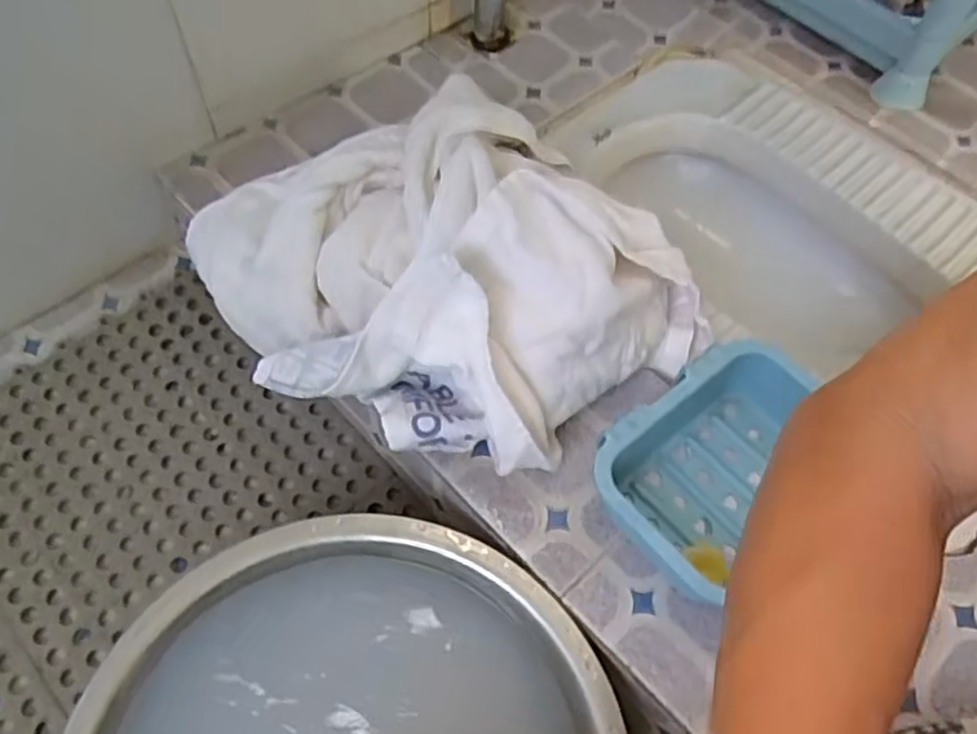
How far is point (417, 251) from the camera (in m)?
0.49
